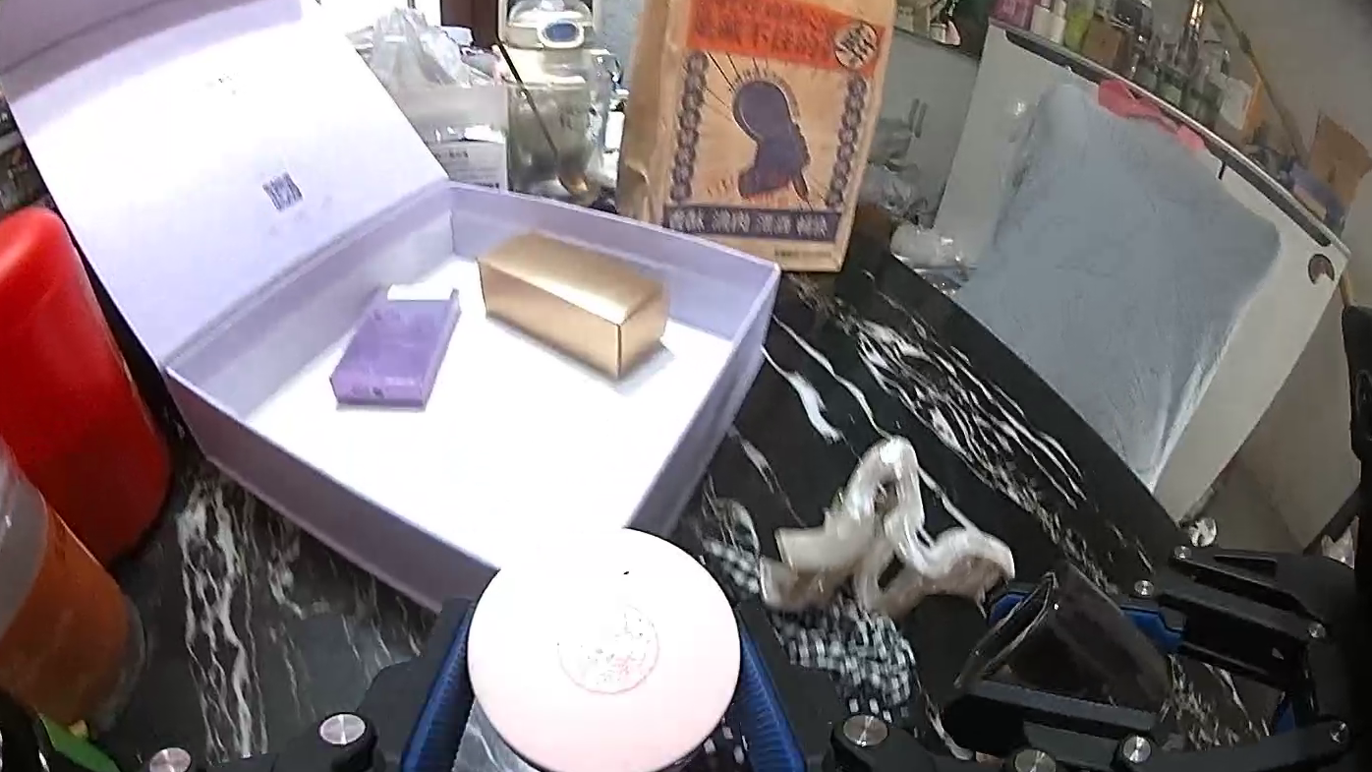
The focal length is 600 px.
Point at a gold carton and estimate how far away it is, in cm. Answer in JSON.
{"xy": [586, 304], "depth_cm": 29.0}
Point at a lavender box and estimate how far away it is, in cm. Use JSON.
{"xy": [236, 175], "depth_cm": 25.5}
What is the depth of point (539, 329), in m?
0.33
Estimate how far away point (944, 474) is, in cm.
28.0
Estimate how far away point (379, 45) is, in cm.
37.9
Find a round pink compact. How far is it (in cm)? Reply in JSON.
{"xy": [607, 641], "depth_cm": 10.4}
